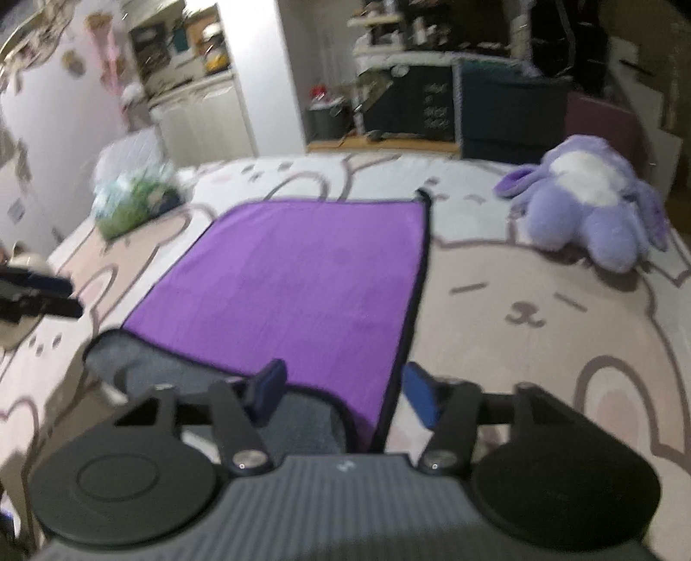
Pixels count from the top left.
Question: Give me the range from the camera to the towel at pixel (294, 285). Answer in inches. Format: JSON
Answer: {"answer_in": 12}

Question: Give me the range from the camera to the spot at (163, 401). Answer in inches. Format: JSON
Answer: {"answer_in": 3}

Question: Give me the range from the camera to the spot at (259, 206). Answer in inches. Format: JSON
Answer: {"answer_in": 17}

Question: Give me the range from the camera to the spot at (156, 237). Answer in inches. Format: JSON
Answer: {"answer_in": 17}

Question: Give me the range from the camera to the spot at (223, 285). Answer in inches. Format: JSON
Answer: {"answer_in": 12}

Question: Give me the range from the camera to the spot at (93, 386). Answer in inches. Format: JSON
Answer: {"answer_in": 10}

